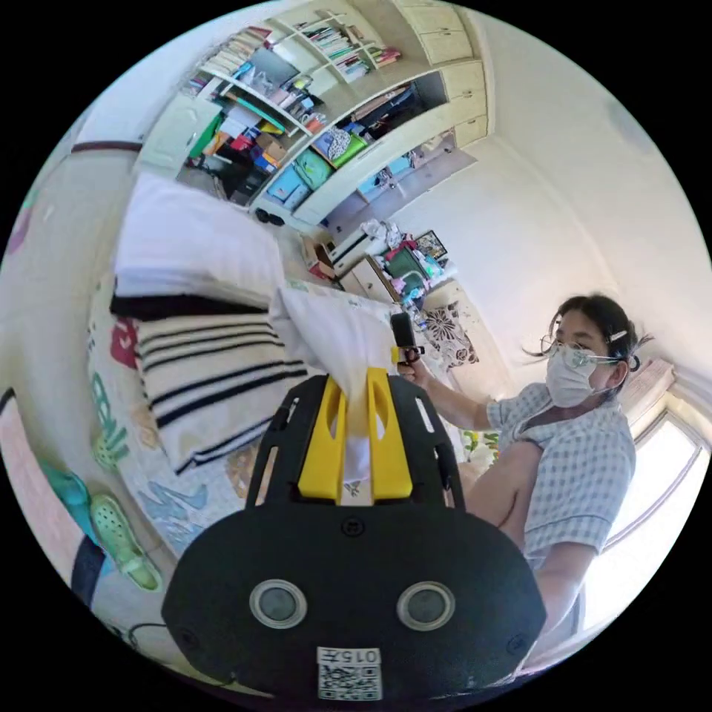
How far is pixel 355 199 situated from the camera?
7.153 feet

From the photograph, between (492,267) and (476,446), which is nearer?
(476,446)

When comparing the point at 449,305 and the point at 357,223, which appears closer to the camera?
the point at 449,305

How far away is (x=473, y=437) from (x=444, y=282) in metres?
1.616

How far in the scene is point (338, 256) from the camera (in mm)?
1990

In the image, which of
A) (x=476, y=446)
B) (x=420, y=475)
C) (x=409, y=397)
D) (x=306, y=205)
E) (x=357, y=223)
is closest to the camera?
(x=420, y=475)

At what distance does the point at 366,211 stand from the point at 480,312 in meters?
1.887

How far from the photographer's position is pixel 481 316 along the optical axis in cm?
202.1

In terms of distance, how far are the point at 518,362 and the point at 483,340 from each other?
51.2 cm

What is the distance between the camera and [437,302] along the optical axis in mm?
2100

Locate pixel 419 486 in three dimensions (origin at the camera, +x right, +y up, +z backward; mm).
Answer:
(21, -41, -61)

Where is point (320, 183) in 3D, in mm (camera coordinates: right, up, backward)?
(-373, 1794, -1602)

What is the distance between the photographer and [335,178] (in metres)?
1.585

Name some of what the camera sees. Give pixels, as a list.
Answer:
- person (571,437)
- white t-shirt (330,337)

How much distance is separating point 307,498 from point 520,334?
2.585m

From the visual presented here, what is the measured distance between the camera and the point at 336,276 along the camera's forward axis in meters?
2.035

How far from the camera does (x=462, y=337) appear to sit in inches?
73.02

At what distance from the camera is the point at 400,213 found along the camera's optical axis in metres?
2.137
